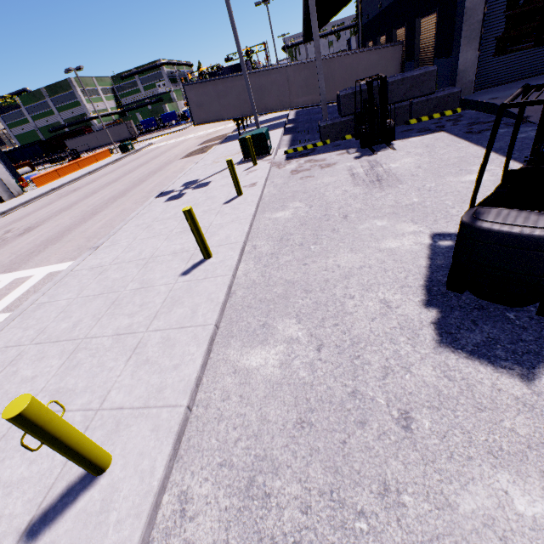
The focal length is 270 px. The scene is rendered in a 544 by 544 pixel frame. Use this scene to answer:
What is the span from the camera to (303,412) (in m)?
2.96

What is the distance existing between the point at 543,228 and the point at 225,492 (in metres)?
3.92

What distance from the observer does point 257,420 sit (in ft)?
9.89

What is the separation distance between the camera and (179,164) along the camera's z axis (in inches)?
758

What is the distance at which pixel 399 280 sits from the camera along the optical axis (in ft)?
13.9

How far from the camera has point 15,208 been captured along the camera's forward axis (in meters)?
20.7

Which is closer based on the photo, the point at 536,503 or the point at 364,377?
the point at 536,503

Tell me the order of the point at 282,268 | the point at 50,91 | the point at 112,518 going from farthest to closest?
the point at 50,91 > the point at 282,268 > the point at 112,518

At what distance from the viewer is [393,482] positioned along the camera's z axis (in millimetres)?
2303

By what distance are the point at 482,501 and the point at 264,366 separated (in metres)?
2.32

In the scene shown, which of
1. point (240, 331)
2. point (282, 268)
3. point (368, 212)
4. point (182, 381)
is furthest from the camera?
point (368, 212)

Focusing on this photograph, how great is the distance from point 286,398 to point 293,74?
870 inches

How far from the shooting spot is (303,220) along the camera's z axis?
22.4 ft

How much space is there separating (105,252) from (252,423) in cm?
720

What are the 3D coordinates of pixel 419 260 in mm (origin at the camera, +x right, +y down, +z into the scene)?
(2450, -191, 4520)

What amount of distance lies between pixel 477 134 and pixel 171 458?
11.7 m

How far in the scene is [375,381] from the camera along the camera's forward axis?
3049mm

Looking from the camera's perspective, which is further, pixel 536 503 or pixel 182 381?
pixel 182 381

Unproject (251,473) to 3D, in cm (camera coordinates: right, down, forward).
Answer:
(-20, 193, 262)

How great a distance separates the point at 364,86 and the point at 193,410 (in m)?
13.7

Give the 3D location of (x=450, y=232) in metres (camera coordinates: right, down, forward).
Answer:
(3.23, -0.72, 4.94)

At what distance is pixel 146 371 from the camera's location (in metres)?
3.81
